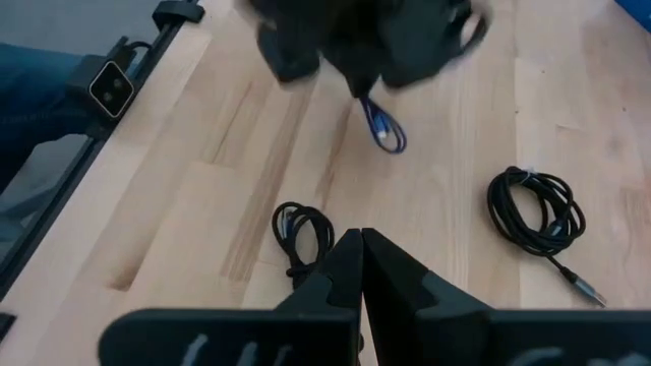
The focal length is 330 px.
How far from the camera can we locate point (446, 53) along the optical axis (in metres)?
0.219

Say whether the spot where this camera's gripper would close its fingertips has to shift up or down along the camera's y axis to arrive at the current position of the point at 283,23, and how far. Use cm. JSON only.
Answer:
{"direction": "up", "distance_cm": 12.6}

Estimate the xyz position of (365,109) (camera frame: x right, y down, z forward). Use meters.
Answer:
(0.042, -0.083, 0.363)

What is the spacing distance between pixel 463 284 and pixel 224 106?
0.969 ft

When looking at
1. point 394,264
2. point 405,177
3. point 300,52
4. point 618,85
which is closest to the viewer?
point 394,264

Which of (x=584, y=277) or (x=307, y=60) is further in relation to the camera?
(x=584, y=277)

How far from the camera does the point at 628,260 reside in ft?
1.008

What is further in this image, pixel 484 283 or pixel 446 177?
pixel 446 177

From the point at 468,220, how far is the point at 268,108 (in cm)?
23.6

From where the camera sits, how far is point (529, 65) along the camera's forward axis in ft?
1.359

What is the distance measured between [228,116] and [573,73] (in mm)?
427

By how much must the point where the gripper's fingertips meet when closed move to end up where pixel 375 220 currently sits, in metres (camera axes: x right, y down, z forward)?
(0.035, 0.015, 0.200)

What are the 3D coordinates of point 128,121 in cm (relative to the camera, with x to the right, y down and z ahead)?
(-20.6, -6.6, 34.0)

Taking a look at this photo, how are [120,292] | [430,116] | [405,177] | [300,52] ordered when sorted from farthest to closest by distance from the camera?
[430,116] → [405,177] → [120,292] → [300,52]

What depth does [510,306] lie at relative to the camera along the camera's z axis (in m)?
0.282

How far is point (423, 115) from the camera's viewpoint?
0.368 meters

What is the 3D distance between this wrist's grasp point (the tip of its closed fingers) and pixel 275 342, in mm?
75

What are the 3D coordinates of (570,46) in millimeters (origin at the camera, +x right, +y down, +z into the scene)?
(324, -185, 435)

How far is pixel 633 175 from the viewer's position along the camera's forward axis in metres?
0.350

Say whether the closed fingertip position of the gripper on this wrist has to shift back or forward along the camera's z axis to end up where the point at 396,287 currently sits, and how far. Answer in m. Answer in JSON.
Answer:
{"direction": "back", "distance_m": 0.042}

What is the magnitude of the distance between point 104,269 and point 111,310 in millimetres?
35

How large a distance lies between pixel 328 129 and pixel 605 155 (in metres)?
0.308

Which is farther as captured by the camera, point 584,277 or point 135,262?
point 584,277

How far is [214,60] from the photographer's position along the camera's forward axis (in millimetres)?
384

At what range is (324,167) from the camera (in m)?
0.330

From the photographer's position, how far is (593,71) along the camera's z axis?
1.368 ft

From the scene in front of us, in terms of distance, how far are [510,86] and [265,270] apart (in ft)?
1.158
